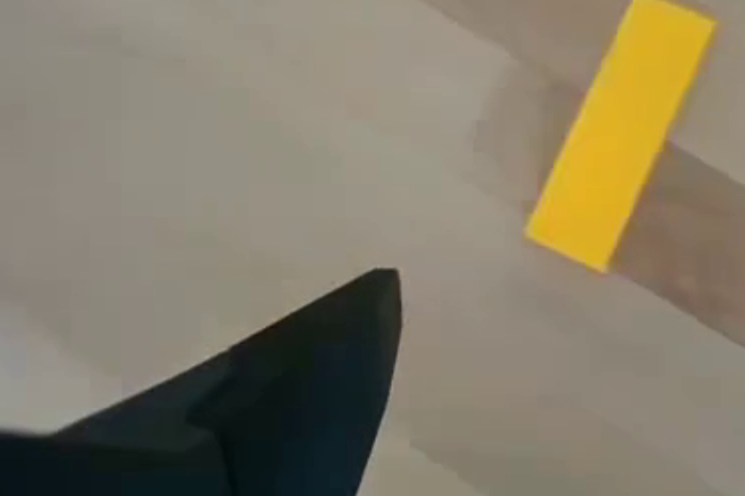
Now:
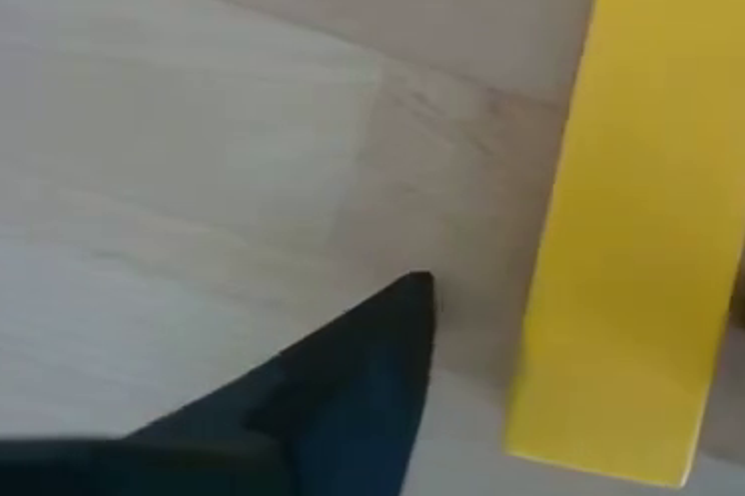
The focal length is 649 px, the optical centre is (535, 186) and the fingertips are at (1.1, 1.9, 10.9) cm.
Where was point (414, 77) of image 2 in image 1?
[521, 68]
